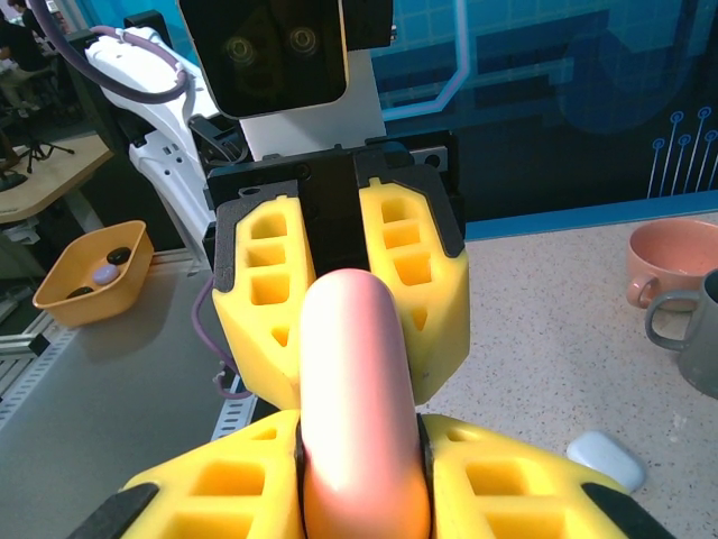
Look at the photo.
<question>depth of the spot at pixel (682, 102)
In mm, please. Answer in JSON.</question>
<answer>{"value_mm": 648}</answer>
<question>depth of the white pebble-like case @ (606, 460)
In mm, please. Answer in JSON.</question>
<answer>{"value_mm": 393}</answer>
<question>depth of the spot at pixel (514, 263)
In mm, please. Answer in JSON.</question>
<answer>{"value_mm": 668}</answer>
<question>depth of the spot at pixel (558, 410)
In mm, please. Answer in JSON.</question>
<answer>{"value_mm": 464}</answer>
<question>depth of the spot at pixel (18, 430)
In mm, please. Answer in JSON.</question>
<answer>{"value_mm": 605}</answer>
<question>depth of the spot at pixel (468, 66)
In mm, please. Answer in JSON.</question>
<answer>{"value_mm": 642}</answer>
